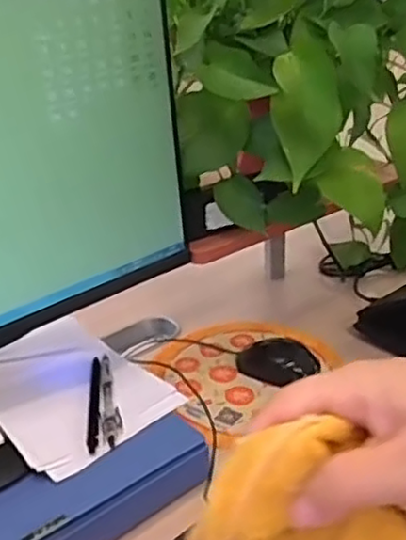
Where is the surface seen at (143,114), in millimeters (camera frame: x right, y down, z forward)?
(-56, -148, 633)

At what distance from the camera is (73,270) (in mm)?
637

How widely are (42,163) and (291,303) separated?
0.453 m

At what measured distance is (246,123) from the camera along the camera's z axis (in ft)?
2.228

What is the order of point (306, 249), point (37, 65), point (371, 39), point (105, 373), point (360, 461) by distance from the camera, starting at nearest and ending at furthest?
point (360, 461)
point (37, 65)
point (371, 39)
point (105, 373)
point (306, 249)

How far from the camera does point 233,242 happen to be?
736 mm

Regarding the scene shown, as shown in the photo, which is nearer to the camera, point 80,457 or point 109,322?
point 80,457

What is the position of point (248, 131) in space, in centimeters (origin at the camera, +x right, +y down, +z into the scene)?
(4.6, -14.3, 68.1)

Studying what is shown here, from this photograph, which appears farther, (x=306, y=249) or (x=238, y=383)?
(x=306, y=249)

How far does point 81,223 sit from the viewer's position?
628 mm

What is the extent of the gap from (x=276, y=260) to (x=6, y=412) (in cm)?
44.9

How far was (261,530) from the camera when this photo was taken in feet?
0.968

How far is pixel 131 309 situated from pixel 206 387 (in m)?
0.244

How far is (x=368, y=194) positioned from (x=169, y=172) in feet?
0.664

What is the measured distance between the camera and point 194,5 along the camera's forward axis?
72.4 cm

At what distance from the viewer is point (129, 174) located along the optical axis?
649mm

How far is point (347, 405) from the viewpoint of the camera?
12.00 inches

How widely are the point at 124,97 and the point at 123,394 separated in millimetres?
281

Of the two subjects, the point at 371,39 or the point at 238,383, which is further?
the point at 238,383

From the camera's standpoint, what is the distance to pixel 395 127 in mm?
729

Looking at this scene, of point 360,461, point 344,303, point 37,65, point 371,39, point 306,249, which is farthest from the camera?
point 306,249

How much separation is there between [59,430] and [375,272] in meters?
0.518

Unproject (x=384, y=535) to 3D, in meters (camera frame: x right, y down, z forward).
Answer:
(0.080, 0.116, 0.301)
